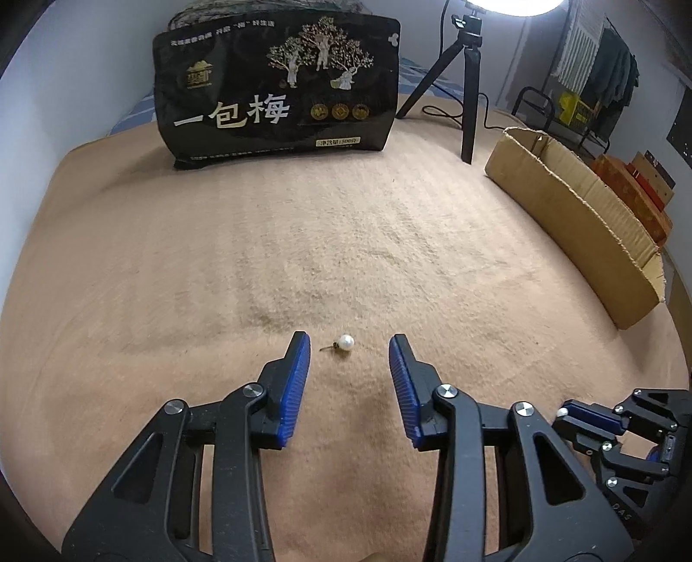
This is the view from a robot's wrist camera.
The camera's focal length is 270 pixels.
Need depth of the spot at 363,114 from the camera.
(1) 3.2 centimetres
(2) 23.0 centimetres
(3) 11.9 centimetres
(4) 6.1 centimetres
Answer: 2
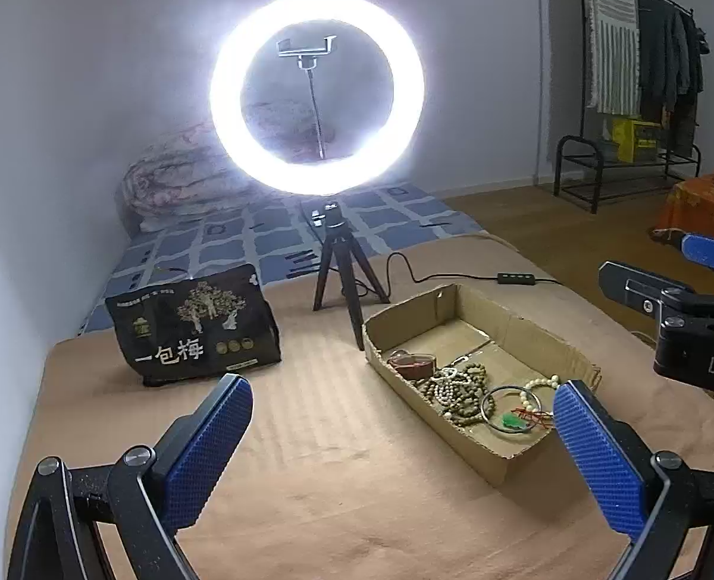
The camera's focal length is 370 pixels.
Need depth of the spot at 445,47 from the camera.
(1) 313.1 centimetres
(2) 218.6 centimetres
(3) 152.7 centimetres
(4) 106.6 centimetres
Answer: 3
